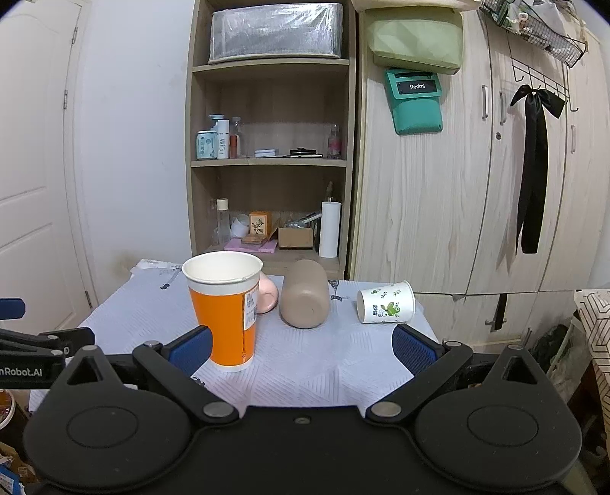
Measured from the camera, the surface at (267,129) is 95.8 cm away.
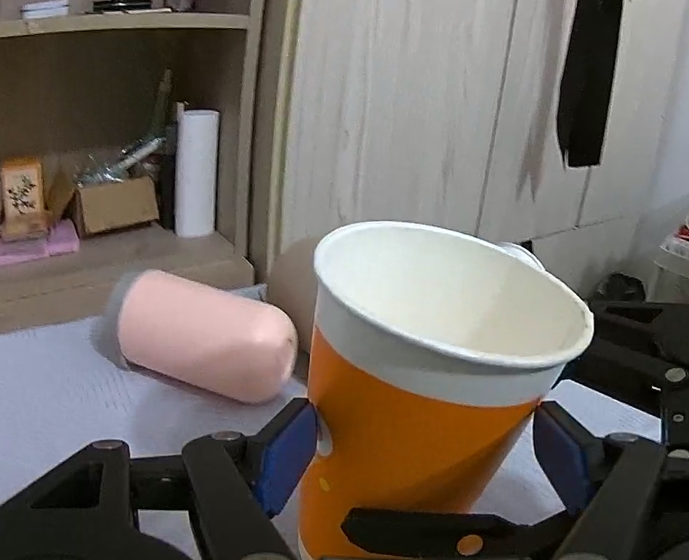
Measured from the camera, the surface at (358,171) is 72.7 cm away.
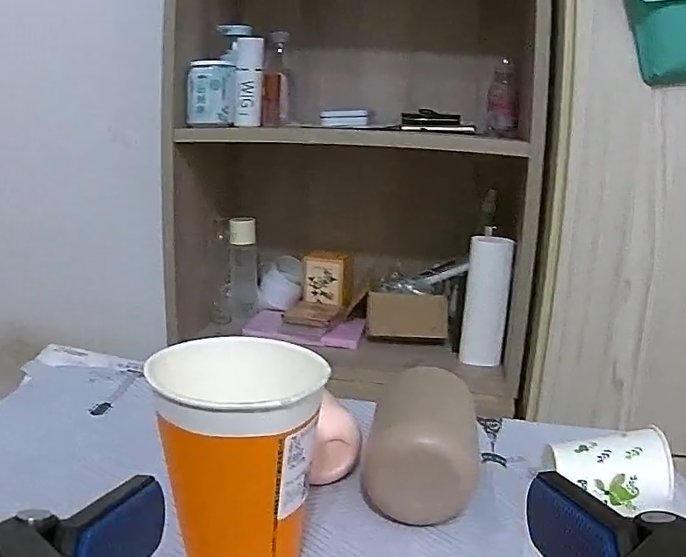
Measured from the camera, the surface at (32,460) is 44.0 cm away.
